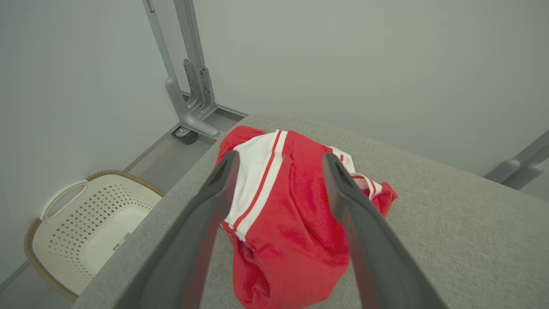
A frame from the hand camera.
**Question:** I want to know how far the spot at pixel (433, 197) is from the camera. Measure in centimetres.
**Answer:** I'd estimate 24.7 centimetres.

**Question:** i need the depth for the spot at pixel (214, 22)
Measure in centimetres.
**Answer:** It's roughly 43.4 centimetres from the lens.

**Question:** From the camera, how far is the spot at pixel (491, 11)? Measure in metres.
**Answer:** About 0.306 metres from the camera.

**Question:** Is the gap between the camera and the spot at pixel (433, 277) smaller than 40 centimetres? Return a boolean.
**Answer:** true

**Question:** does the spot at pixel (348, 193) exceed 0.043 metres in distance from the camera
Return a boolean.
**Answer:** true

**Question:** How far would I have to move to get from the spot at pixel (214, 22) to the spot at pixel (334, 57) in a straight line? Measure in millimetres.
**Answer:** Somewhere around 263 millimetres.

